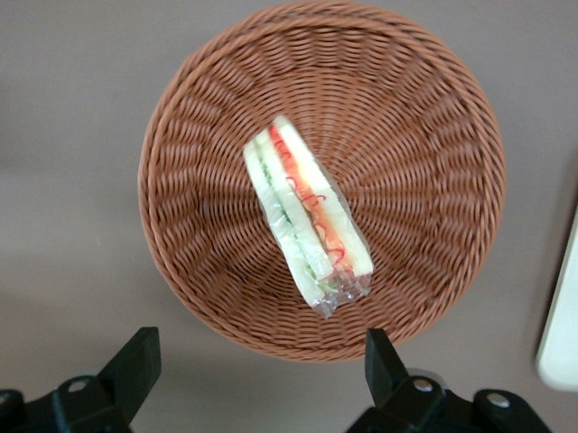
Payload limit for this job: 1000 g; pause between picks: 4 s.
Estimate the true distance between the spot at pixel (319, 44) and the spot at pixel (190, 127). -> Approximately 0.121 m
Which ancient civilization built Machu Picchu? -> The Inca
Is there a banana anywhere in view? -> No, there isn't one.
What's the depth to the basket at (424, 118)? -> Approximately 0.297 m
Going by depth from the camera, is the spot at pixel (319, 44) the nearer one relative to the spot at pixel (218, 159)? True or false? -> True
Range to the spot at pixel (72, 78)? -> Approximately 0.307 m
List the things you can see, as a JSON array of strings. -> ["round wicker basket", "wrapped sandwich", "black gripper fingers", "white object at the right edge", "grey surface"]
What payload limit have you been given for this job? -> The payload limit for this job is 1000 g.
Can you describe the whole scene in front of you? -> A round brown wicker basket sits on a plain grey surface, with a sandwich in clear wrapping lying inside it. Two black gripper fingers reach in from the bottom of the view. Part of a white object with a rounded corner shows at the right edge.
